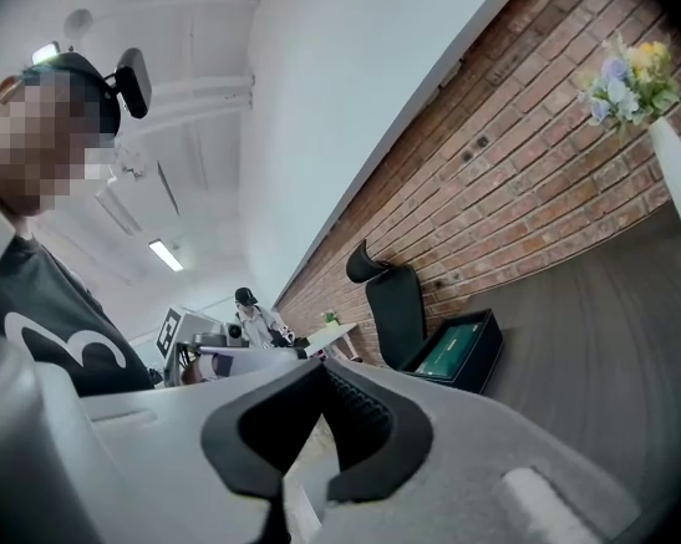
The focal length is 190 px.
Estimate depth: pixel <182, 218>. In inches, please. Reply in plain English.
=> Measured from the camera, pixel <182, 218> is 81.5 inches away.
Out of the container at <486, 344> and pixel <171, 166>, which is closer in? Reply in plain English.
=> Between pixel <171, 166> and the container at <486, 344>, the nearer to the camera turns out to be the container at <486, 344>.
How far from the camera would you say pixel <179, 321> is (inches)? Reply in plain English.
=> Pixel <179, 321> lies at roughly 5.9 inches from the camera.
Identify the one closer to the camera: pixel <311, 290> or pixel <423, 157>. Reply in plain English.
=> The nearer to the camera, of pixel <311, 290> and pixel <423, 157>, is pixel <423, 157>.
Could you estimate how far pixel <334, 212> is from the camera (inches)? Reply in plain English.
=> Relative to the camera, pixel <334, 212> sits at a depth of 37.0 inches.
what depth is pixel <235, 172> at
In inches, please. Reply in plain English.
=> Relative to the camera, pixel <235, 172> sits at a depth of 76.4 inches.
